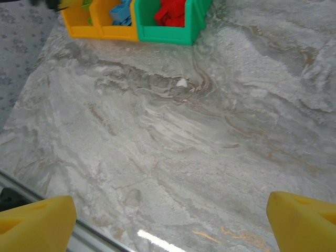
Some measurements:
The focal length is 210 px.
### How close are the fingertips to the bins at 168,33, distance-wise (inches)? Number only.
13.8

